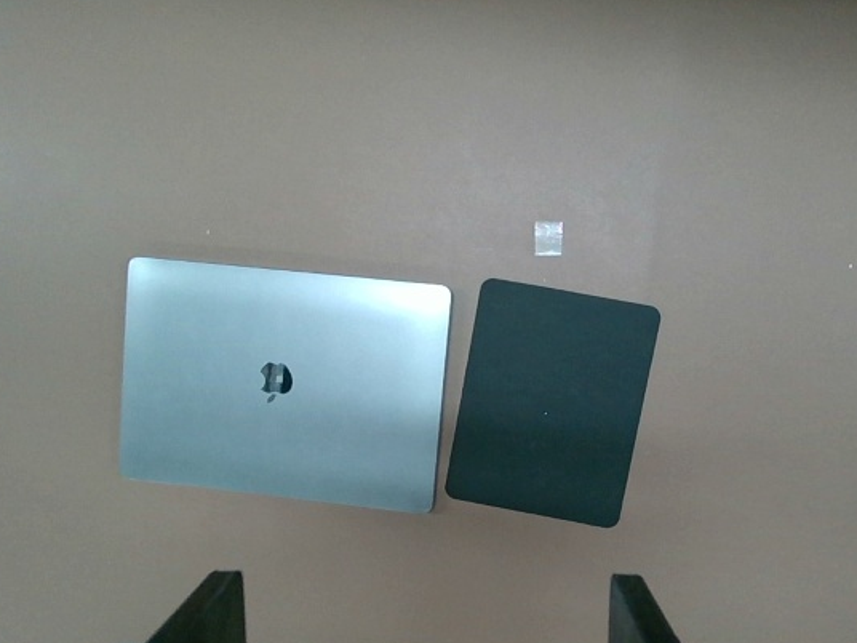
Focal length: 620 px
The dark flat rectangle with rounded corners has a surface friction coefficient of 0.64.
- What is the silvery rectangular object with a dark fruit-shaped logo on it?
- A closed Apple laptop
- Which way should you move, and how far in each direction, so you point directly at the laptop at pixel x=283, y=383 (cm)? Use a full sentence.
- The lateral and vertical move bringing the gripper in line with the laptop at pixel x=283, y=383 is 15.8cm left and 0.0cm up.
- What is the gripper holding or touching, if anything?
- Nothing
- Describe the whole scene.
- A closed silver laptop with an Apple logo lies on a plain brownish surface, with a dark, flat, rounded rectangle resting to its right. A small shiny square sits above the dark rectangle. The tips of two dark gripper fingers show at the bottom edge.
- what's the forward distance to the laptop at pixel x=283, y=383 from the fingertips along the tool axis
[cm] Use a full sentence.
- To be level with the laptop at pixel x=283, y=383, the gripper must still advance 40.4cm.
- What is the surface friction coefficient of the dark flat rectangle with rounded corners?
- Its surface friction coefficient is 0.64.
